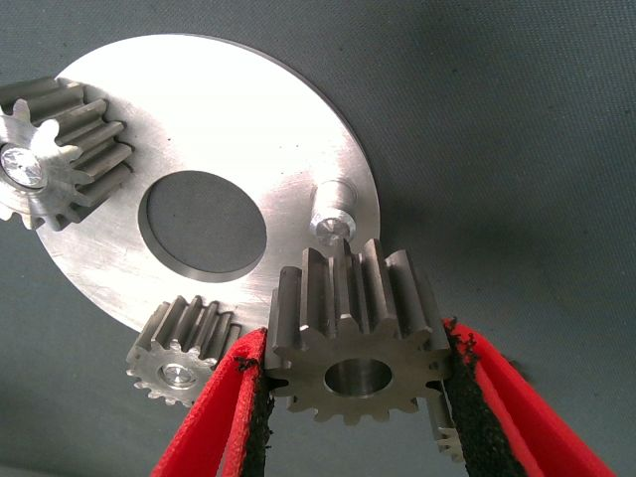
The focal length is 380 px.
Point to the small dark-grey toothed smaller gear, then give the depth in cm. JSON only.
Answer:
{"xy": [352, 344], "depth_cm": 7.7}

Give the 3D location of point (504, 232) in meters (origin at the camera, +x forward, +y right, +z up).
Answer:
(0.154, 0.073, 0.000)

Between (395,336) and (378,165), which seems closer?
(395,336)

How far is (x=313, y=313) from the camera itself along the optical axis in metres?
0.08

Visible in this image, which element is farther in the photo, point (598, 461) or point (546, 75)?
point (546, 75)

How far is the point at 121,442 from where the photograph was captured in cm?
24.6

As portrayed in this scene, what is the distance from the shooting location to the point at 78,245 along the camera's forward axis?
157 millimetres

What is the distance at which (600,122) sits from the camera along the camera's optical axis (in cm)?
13.1

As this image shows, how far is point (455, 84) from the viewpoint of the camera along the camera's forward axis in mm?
126

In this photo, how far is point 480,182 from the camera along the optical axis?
0.469 feet

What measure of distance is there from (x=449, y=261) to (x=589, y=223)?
0.06m

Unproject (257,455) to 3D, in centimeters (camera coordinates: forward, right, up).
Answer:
(6.8, -1.2, -4.0)

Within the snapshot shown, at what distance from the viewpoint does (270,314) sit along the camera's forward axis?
88mm

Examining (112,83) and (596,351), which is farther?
(596,351)

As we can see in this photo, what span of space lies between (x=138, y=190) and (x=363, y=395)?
4.26 inches

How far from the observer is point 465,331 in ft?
0.27

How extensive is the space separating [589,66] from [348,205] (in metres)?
0.09

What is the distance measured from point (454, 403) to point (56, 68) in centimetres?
15.5
